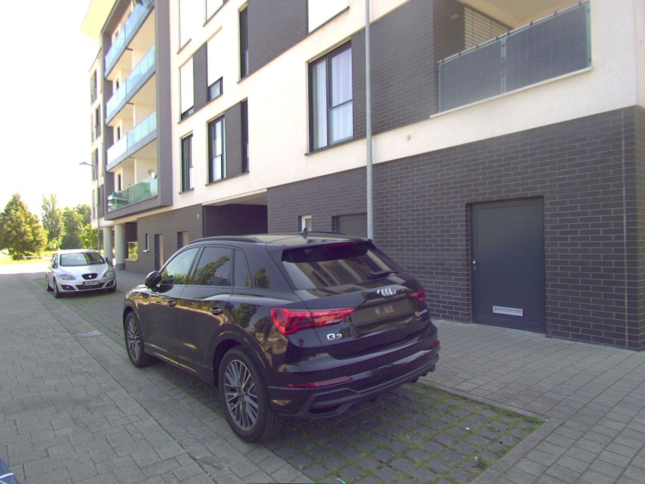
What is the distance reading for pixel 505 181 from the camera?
649 centimetres

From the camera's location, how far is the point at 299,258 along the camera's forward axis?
301 centimetres

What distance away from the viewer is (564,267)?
5904 millimetres

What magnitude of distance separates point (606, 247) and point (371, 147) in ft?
13.9

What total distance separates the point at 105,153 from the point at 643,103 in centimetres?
2636

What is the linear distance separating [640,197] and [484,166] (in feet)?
6.74

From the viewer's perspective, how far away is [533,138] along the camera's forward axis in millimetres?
6180

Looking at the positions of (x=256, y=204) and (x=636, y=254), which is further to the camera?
(x=256, y=204)

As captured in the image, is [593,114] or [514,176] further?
[514,176]

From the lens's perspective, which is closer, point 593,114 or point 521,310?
point 593,114

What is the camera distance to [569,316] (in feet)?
19.2

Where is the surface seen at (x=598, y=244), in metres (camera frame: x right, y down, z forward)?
(3.62, 0.03, 5.62)

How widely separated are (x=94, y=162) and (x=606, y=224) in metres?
33.3

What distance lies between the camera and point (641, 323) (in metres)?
5.27

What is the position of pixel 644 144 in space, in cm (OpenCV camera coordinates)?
(396, -117, 530)

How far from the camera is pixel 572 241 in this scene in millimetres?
5840

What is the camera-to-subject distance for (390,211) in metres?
8.17

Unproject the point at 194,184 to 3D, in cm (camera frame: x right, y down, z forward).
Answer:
(-526, -228, 1606)

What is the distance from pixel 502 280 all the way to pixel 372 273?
4.44 meters

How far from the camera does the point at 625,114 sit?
5352mm

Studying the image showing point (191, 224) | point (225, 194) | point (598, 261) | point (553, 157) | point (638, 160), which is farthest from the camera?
point (191, 224)

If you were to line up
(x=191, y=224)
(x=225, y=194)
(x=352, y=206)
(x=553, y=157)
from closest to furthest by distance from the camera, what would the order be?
(x=553, y=157)
(x=352, y=206)
(x=225, y=194)
(x=191, y=224)

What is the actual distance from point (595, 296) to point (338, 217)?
516 centimetres
